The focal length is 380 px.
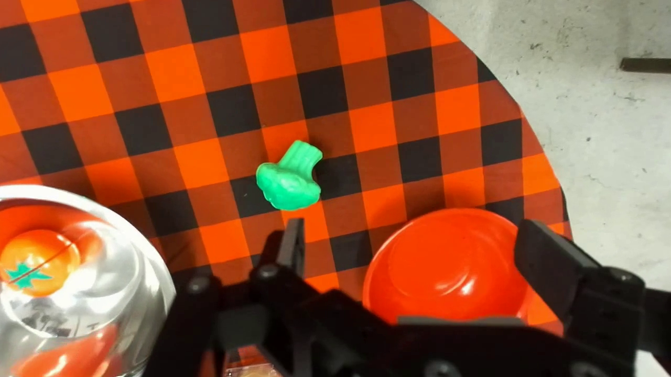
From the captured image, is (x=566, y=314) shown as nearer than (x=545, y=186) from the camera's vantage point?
Yes

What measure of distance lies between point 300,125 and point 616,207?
112.4cm

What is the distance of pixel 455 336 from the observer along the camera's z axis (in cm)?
9.3

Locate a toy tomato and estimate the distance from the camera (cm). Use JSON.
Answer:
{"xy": [39, 262], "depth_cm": 33.1}

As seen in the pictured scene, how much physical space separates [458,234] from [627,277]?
28.4 centimetres

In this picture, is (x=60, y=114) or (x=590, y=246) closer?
(x=60, y=114)

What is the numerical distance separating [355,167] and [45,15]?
288 millimetres

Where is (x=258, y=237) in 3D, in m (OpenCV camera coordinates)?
(-0.078, 0.048, 0.384)

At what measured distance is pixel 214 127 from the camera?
0.351m

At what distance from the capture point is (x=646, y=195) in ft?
3.604

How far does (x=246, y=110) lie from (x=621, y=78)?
1060mm

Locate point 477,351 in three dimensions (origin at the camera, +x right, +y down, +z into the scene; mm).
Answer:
(32, 37, 88)

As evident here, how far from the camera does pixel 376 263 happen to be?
1.128 ft

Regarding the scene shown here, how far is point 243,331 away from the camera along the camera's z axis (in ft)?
0.370

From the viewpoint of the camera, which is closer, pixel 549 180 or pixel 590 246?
pixel 549 180

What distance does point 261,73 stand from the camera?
34.1 cm

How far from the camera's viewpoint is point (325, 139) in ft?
1.185

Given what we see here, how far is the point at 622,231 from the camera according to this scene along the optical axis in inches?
44.37
